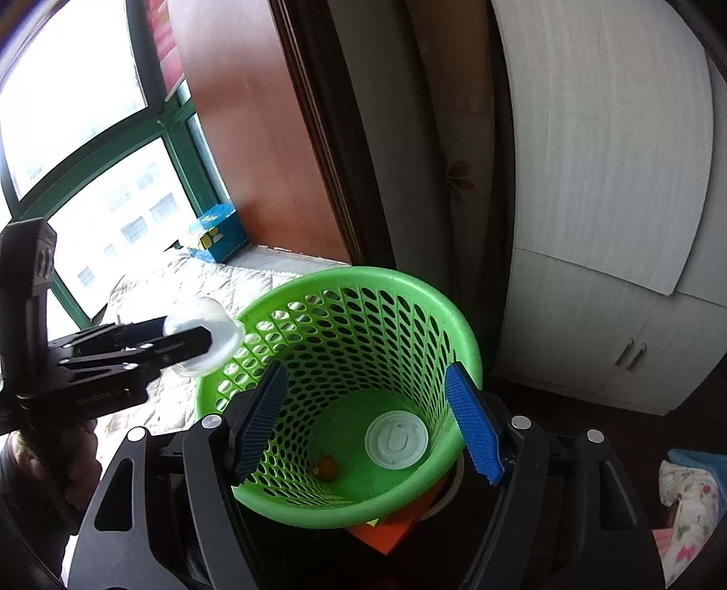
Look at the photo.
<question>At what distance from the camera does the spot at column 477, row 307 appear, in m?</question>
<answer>Approx. 0.802m.</answer>
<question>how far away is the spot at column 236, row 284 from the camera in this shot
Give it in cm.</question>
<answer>Approx. 48.0cm.</answer>
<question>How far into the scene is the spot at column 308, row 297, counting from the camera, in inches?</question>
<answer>Approx. 13.5in.</answer>
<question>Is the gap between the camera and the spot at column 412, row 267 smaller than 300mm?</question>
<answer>No.</answer>
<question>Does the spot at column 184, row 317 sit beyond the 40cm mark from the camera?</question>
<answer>No.</answer>
